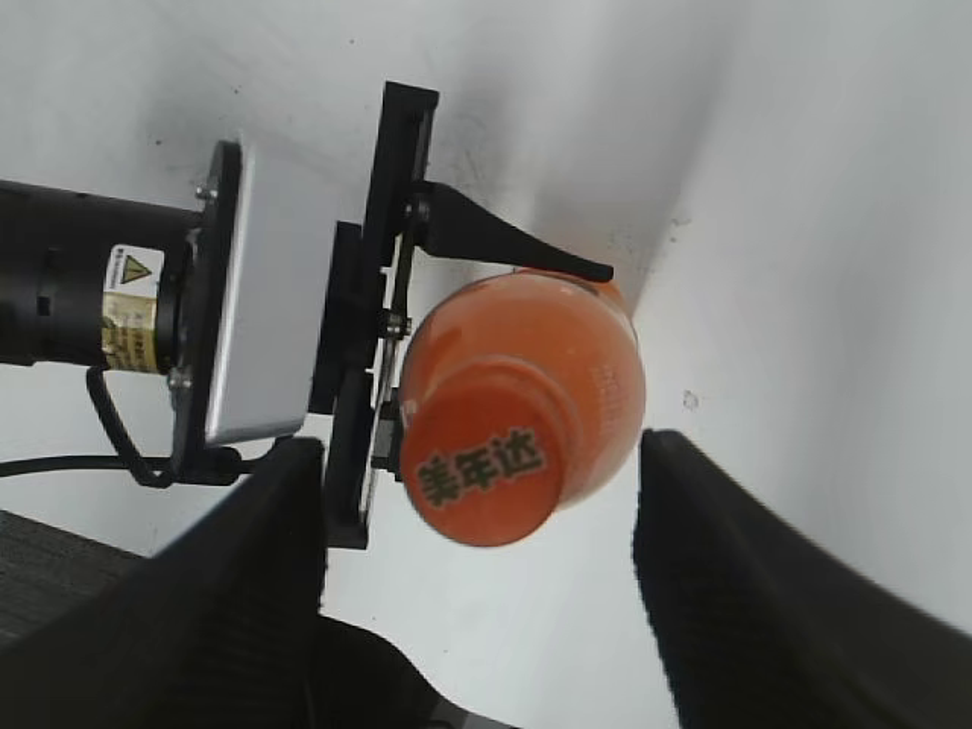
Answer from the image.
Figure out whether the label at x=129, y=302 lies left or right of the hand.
Left.
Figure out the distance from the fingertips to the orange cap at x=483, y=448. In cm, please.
0.7 centimeters.
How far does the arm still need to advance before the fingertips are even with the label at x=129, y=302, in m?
0.114 meters.
